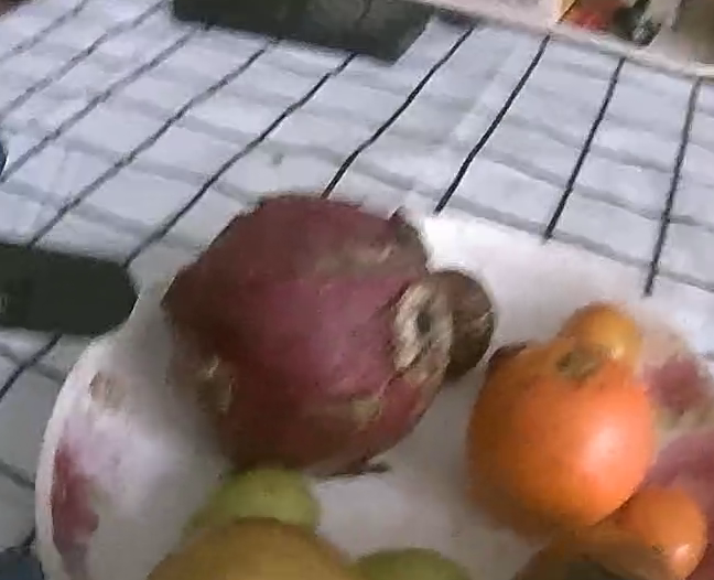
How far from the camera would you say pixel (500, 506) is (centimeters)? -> around 22.0 centimeters
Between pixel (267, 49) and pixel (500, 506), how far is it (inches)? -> around 12.6 inches
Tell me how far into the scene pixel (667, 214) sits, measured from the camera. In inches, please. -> around 14.1 inches
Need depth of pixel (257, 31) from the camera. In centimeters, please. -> around 46.3 centimeters
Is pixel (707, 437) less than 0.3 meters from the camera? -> yes
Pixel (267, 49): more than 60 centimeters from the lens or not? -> no
